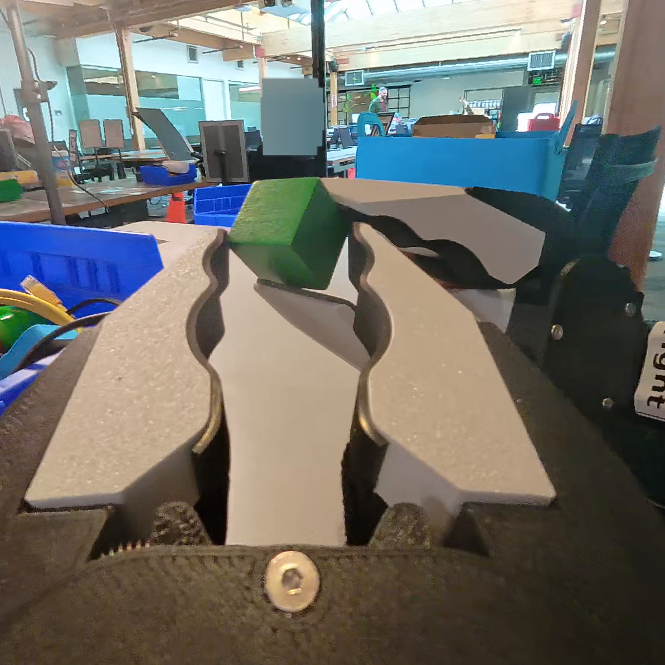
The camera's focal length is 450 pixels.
Work out how far the spot at pixel (402, 405) is from the spot at pixel (591, 50). Answer in centimetres.
621.2
Work out how far the spot at pixel (587, 443) is from the spot at pixel (295, 413). Answer in centimetres.
23.4
Work out how far the spot at pixel (432, 380) is from the spot at pixel (213, 319). Answer in centimetres.
5.2
distance camera the spot at pixel (402, 405)
Answer in centimetres.
7.9
In this picture, how far from the camera is the spot at pixel (457, 363), in centimetres?
8.8
Compare the depth of the spot at pixel (295, 413) and the spot at pixel (587, 443); which is closer to the camera?
spot at pixel (587, 443)
